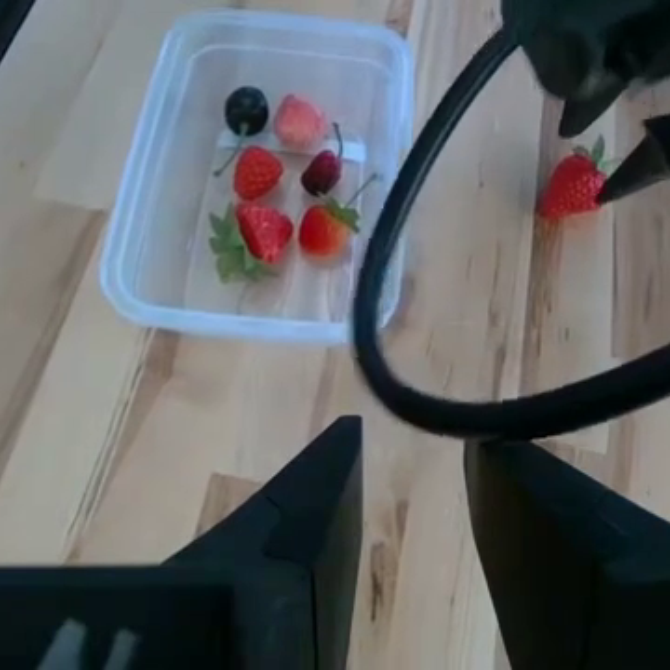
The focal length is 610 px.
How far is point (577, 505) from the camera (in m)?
0.070
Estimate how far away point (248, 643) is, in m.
0.038
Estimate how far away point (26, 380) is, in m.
0.277
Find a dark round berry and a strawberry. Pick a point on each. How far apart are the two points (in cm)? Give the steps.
Dark round berry: at (248, 112), depth ≈ 32.1 cm
Strawberry: at (298, 118), depth ≈ 31.9 cm
Difference in the image plane ≈ 2.7 cm
Depth difference = 32.1 − 31.9 = 0.2 cm
Straight-line distance = √(difference in the image plane² + depth difference²) = √(2.7² + 0.2²) = 2.7 cm
